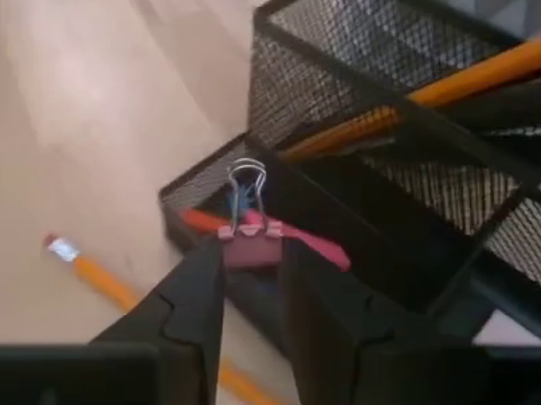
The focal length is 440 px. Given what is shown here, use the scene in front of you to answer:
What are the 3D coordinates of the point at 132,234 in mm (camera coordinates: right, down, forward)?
(-68, 16, 208)

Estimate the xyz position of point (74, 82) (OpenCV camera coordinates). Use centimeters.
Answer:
(-12.4, -7.6, 26.1)

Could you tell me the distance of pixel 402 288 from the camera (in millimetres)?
187

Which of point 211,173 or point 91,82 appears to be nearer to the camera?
point 211,173

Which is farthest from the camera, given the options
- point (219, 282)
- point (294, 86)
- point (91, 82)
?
point (91, 82)

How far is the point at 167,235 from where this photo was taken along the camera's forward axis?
20.4cm

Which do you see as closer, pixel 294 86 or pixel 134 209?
pixel 294 86

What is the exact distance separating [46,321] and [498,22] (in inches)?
8.53

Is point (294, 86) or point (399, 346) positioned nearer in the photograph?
point (399, 346)

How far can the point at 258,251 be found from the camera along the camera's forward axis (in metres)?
0.108

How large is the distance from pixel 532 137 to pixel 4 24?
12.80 inches

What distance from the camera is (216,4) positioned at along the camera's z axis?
319 millimetres

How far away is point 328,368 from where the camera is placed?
75 millimetres

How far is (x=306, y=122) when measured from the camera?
17.6 cm

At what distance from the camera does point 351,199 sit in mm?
192

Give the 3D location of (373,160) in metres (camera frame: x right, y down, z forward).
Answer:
(0.039, -0.017, 0.176)

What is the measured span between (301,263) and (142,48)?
0.247 metres

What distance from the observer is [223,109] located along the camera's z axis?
0.261 meters

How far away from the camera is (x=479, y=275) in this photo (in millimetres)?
212

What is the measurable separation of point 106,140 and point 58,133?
0.096 feet

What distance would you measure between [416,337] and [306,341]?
0.028m

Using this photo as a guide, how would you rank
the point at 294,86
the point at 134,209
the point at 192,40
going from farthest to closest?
the point at 192,40 > the point at 134,209 > the point at 294,86

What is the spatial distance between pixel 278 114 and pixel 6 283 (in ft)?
0.473
